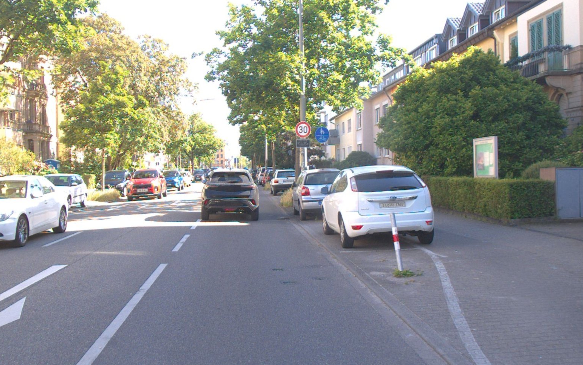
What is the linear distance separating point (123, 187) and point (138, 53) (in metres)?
18.0

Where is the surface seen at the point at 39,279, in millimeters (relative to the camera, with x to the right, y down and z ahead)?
(-3550, 1303, 8528)

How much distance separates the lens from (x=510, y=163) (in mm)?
19853

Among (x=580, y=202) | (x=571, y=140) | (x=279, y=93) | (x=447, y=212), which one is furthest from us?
(x=279, y=93)

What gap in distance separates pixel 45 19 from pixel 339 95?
11.3 metres

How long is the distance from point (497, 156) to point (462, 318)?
14.8m

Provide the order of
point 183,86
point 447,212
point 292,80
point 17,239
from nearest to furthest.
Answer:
point 17,239, point 447,212, point 292,80, point 183,86

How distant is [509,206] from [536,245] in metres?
4.22

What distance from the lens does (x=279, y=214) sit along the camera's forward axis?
2127 cm

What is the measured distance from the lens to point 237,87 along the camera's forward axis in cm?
2265

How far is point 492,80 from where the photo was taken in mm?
20453

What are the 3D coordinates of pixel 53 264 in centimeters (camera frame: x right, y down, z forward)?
(-396, 129, 1003)

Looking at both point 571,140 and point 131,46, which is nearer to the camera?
point 571,140

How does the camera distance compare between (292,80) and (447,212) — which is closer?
(447,212)

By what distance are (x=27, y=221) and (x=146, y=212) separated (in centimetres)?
840

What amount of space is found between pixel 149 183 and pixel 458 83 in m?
18.5

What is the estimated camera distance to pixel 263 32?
25736mm

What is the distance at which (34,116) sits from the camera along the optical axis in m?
56.9

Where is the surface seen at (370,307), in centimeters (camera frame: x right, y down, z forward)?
(87, 131, 679)

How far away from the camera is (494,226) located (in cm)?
1377

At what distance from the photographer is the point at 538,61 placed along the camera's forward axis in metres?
26.0

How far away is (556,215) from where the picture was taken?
14.2 metres

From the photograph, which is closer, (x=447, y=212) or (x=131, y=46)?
(x=447, y=212)
